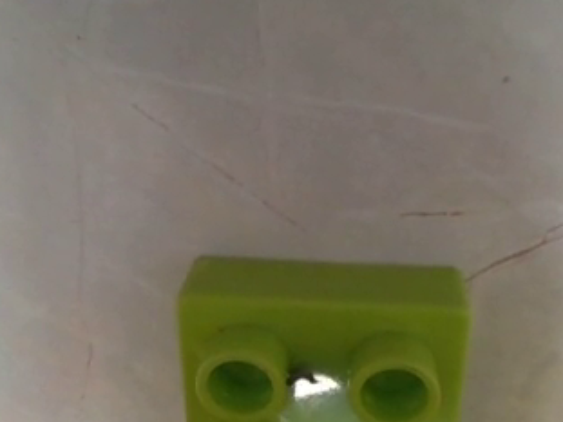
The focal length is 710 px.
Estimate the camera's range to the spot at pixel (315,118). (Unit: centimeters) Approximately 7.6 centimeters.
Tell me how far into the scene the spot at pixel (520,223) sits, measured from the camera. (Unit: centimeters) It's 7.8 centimeters away.
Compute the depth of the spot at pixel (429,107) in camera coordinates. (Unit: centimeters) Around 7.4 centimeters.
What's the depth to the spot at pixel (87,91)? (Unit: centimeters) Estimated at 7.7 centimeters.
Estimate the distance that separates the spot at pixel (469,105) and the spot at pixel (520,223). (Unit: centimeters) They're about 1.5 centimeters apart.
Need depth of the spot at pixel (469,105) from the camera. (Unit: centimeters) I'd estimate 7.3 centimeters.
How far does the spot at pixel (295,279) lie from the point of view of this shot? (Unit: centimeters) It's roughly 7.9 centimeters from the lens.
